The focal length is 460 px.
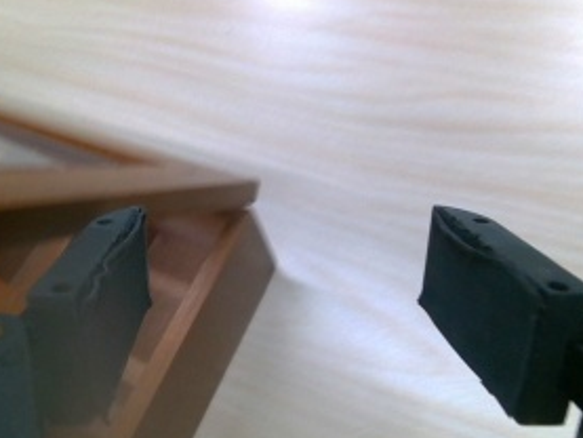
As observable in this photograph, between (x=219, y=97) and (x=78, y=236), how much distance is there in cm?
20.0

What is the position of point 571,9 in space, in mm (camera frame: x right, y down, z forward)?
(148, -112, 255)

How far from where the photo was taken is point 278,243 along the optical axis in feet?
0.705

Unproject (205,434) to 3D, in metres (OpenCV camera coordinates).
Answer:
(-0.034, 0.085, 0.179)

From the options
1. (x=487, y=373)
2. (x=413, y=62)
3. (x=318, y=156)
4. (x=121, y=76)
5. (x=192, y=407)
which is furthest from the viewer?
(x=121, y=76)

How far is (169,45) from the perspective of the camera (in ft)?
0.975

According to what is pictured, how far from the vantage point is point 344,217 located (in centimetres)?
21.6

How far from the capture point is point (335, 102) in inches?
9.86

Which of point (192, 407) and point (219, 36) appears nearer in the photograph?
point (192, 407)

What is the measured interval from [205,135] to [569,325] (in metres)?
0.212

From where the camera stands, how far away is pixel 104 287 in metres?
0.072

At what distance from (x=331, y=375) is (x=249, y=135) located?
131 millimetres

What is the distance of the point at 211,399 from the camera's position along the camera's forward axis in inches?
7.25

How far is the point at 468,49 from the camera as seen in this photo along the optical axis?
25.3 centimetres

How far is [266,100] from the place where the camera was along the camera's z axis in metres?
0.259

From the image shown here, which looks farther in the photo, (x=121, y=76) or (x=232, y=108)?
(x=121, y=76)

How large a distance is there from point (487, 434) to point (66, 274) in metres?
0.157

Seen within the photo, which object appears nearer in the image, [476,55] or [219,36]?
[476,55]

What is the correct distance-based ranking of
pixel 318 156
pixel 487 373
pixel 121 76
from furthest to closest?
pixel 121 76 → pixel 318 156 → pixel 487 373

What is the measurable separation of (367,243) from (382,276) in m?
0.017

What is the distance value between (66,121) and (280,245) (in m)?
0.171

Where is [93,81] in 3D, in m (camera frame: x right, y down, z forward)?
(-0.133, -0.093, 0.293)

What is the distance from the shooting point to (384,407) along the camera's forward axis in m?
0.176
